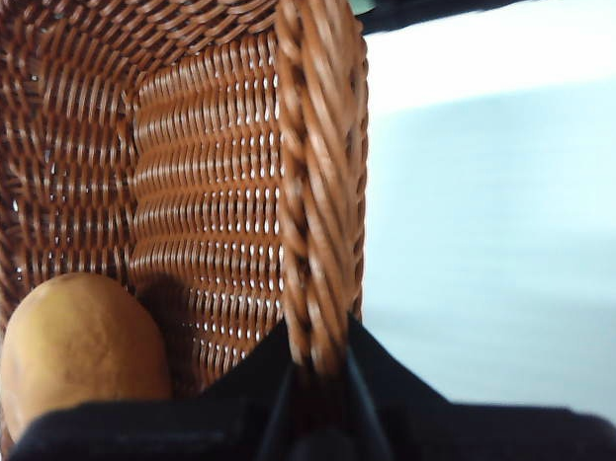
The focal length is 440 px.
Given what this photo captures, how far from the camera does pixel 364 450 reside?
78 mm

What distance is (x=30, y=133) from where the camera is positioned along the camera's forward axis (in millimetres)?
223

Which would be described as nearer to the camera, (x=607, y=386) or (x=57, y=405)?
(x=57, y=405)

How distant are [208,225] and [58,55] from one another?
4.55 inches

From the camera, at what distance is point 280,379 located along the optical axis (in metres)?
0.087

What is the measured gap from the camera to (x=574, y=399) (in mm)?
245

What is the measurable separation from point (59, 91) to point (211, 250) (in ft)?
0.377

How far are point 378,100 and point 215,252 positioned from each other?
0.286 meters

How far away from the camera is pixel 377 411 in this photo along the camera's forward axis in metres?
0.069

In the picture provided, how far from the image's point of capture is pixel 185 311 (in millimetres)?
205

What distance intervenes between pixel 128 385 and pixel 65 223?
0.325 ft

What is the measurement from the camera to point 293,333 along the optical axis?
98mm

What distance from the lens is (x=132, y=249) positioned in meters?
0.239

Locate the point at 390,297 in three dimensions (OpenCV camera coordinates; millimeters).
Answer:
(61, 50, 329)

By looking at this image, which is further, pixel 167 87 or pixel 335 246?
pixel 167 87

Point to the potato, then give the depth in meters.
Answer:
(78, 340), 0.170 meters

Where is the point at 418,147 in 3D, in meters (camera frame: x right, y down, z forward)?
(0.093, -0.070, 0.374)

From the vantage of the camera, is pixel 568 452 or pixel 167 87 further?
pixel 167 87
